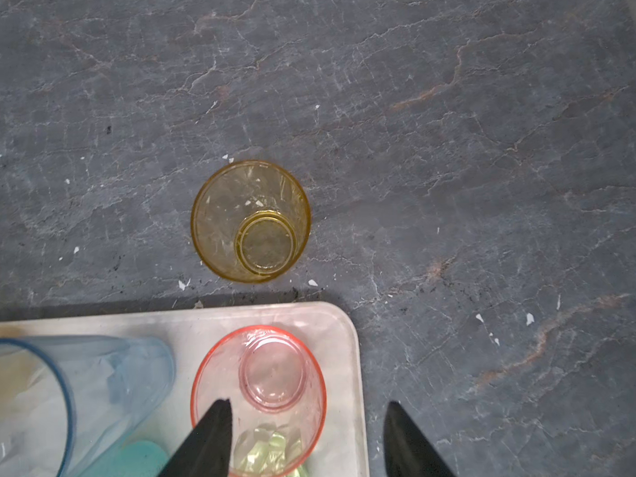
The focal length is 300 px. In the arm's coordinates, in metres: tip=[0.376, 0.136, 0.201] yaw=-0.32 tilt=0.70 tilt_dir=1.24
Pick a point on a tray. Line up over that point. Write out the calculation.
Tray: at (318, 323)
Going straight down, the gripper lands at: (311, 352)
Offset right in the picture ≈ 0.006 m
Offset up in the picture ≈ 0.025 m
Picture right, in the arm's axes = (cos(yaw), sin(yaw)) = (cos(-0.32), sin(-0.32)) = (0.949, -0.315)
Picture up, in the arm's axes = (-sin(yaw), cos(yaw)) = (0.315, 0.949)
Move = offset right × picture right + offset up × picture up = 0.006 × (0.949, -0.315) + 0.025 × (0.315, 0.949) = (0.014, 0.022) m
Goal = tip + move = (0.376, 0.136) + (0.014, 0.022) = (0.390, 0.158) m
Length of the move = √(0.014² + 0.022²) = 0.026 m
Already lined up (within 0.02 m)? 0.026 ≥ 0.02, so no
